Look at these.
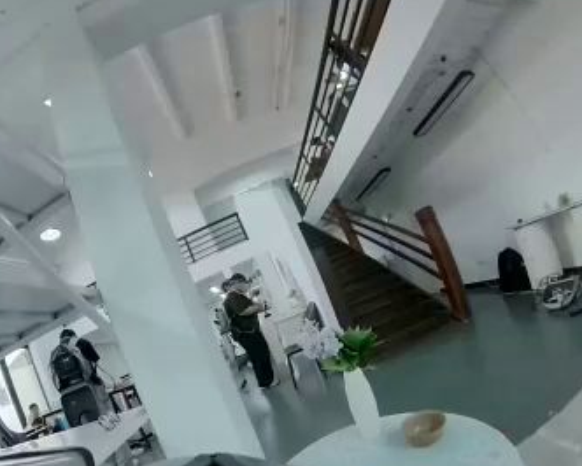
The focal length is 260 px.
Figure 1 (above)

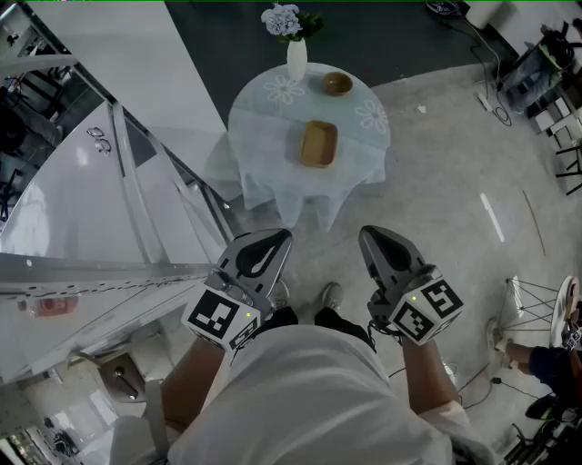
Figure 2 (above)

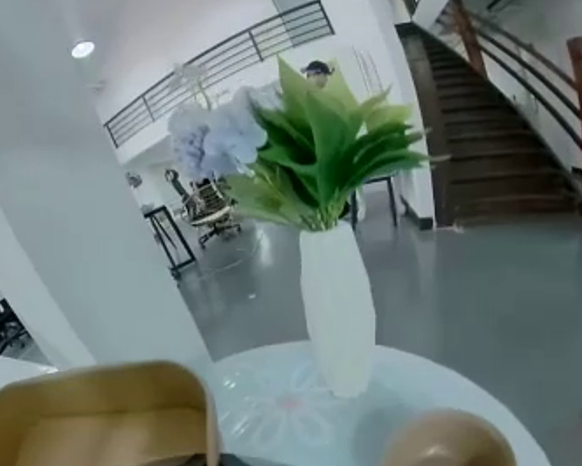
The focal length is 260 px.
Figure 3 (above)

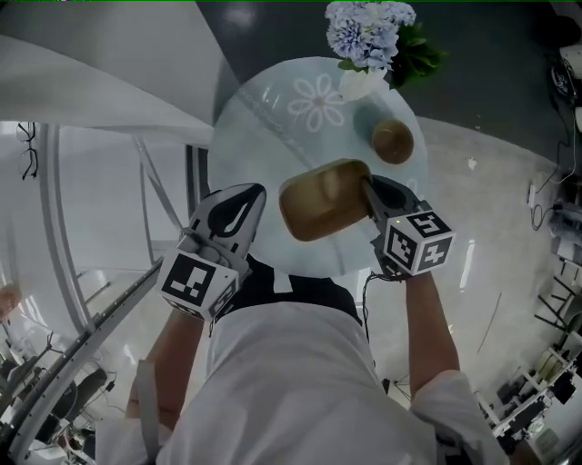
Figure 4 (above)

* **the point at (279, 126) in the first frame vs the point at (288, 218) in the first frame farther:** point at (279, 126) in the first frame
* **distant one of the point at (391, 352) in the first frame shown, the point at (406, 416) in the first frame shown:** point at (391, 352) in the first frame shown
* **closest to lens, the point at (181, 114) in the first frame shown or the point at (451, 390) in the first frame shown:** point at (451, 390) in the first frame shown
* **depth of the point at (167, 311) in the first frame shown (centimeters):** 58
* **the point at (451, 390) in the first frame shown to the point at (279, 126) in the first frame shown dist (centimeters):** 743
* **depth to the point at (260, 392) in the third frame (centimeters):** 33
